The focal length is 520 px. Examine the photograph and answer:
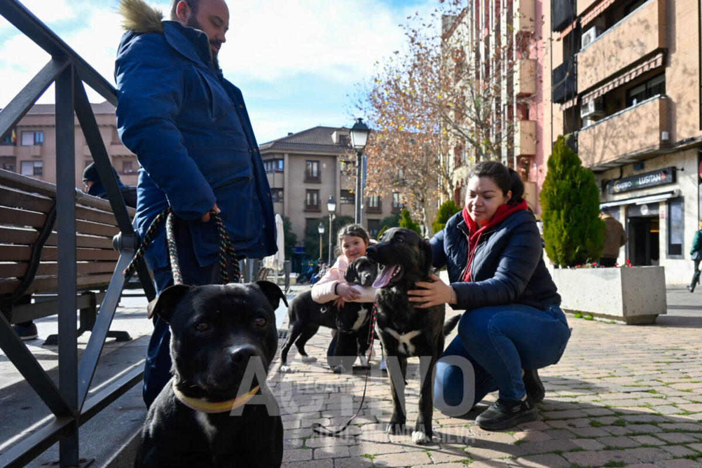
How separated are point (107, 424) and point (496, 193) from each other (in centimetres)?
293

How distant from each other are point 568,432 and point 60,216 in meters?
3.15

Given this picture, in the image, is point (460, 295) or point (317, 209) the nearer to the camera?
point (460, 295)

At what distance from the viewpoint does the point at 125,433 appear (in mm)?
2980

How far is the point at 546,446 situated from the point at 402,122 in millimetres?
22162

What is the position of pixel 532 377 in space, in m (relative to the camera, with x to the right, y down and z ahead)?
(1.34, 1.06, 3.81)

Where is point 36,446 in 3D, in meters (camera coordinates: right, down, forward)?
(-1.29, 0.87, 2.12)

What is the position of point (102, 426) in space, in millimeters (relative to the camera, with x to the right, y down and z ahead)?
(-1488, 1152, 3086)

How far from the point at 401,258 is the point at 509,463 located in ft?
4.31

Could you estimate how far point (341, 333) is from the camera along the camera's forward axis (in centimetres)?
538

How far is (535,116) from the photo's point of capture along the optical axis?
26.3 metres

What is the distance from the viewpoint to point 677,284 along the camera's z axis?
1727 centimetres

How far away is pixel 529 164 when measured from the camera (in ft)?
87.1

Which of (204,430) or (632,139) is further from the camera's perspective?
(632,139)

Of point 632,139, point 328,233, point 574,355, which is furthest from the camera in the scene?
point 328,233

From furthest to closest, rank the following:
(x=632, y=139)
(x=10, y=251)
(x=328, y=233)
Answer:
(x=328, y=233) > (x=632, y=139) > (x=10, y=251)

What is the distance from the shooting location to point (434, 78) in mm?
21672

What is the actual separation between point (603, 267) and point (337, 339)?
5990 mm

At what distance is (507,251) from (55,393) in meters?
2.68

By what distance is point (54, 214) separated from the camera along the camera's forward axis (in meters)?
3.45

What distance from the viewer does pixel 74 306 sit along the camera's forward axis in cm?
249

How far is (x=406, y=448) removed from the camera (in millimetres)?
3068

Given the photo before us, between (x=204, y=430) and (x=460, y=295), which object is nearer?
(x=204, y=430)
